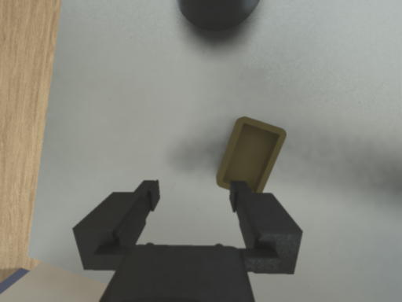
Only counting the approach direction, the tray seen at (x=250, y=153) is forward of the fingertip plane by 56 millimetres.
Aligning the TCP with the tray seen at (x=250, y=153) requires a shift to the right.
